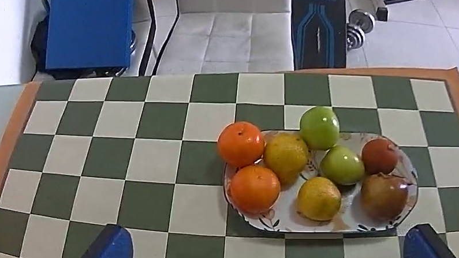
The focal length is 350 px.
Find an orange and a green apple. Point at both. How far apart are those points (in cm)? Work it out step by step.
Orange: at (241, 144), depth ≈ 45.6 cm
Green apple: at (318, 126), depth ≈ 47.6 cm
Gap across the image ≈ 10.6 cm
Depth gap = 47.6 - 45.6 = 2.0 cm
Straight-line distance = √(gap across the image² + depth gap²) = √(10.6² + 2.0²) = 10.8 cm
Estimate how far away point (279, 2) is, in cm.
116.7
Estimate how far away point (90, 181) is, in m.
0.497
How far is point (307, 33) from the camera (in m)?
1.590
